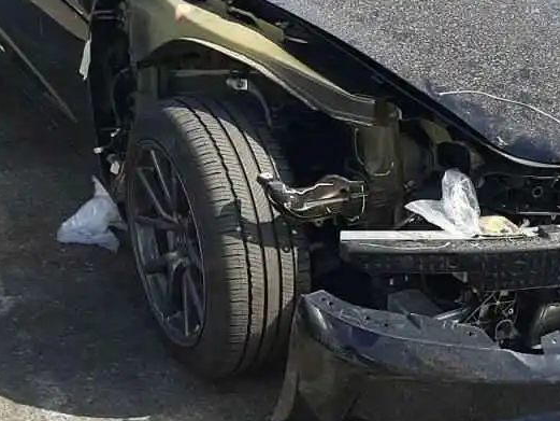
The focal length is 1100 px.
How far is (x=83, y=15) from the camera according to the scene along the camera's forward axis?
11.7ft

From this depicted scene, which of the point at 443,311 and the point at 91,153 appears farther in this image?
the point at 91,153

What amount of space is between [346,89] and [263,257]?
47 centimetres

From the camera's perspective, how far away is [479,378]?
223 cm

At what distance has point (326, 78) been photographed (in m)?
2.68

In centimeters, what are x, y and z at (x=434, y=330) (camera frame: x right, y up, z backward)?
(32, -25, -229)

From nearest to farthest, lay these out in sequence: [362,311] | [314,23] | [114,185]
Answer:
[362,311] < [314,23] < [114,185]

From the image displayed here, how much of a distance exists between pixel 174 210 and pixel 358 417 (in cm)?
96

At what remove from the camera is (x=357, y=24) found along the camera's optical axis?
2772 millimetres

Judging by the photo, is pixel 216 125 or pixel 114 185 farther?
pixel 114 185

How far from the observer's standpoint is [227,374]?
300cm

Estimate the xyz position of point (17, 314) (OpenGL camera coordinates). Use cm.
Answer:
(-82, -32, -356)

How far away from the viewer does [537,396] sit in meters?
2.23

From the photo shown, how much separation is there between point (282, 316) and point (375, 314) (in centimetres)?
54

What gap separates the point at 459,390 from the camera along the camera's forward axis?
225cm

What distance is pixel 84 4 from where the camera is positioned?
3544mm

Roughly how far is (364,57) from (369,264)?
53 cm

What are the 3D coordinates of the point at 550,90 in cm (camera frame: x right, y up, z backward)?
(65, 28, -258)

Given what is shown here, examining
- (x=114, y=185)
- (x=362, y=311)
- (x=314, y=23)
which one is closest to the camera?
(x=362, y=311)

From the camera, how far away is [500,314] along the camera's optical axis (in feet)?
8.27

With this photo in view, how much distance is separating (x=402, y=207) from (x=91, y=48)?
1291 mm

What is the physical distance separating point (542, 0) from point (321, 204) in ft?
3.04

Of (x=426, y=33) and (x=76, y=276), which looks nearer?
(x=426, y=33)
